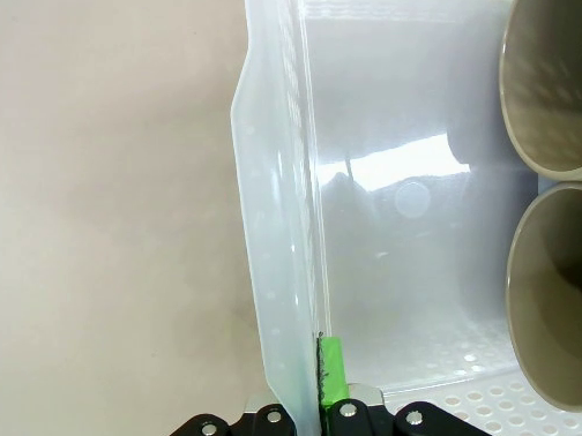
**Question:** Which of these is closer to the viewer: the spot at x=193, y=240 or the spot at x=452, y=435?
**Answer:** spot at x=452, y=435

**Question:** Which of these is closer to the viewer: the spot at x=362, y=9 or the spot at x=248, y=100?
**Answer:** spot at x=248, y=100

**Question:** Which of these is closer to the viewer: the spot at x=363, y=309 or the spot at x=532, y=275?
**Answer:** spot at x=532, y=275

**Question:** Check whether the distance from the camera to the spot at x=76, y=127 is below 0.13 m.
**Answer:** no

**Question:** Quick check: how far is the spot at x=363, y=309 from the spot at x=193, y=240? In metres, please. A rough figure will do.
**Answer:** 0.08

